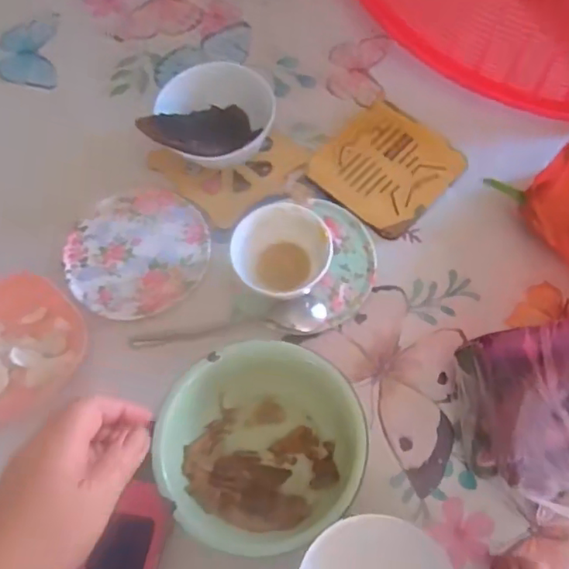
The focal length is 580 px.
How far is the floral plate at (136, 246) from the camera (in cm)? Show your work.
Opposite edges: (62, 254), (211, 254)
Real size ~ 16.2 cm
Size in pixels = 211 - 62 = 149 px
Distance = focal length * real size / size in pixels = 580 * 16.2 / 149 = 63.1 cm
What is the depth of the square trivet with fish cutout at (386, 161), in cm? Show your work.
Opposite edges: (342, 126), (430, 207)
Real size ~ 13.5 cm
Size in pixels = sqrt((430 - 342)**2 + (207 - 126)**2) = 120 px
Distance = focal length * real size / size in pixels = 580 * 13.5 / 120 = 65.2 cm
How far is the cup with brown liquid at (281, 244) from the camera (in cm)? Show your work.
Opposite edges: (229, 250), (333, 250)
Real size ~ 10.5 cm
Size in pixels = 333 - 229 = 104 px
Distance = focal length * real size / size in pixels = 580 * 10.5 / 104 = 58.6 cm
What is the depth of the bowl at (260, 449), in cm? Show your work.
Opposite edges: (152, 445), (369, 445)
Real size ~ 20.3 cm
Size in pixels = 369 - 152 = 217 px
Distance = focal length * real size / size in pixels = 580 * 20.3 / 217 = 54.3 cm
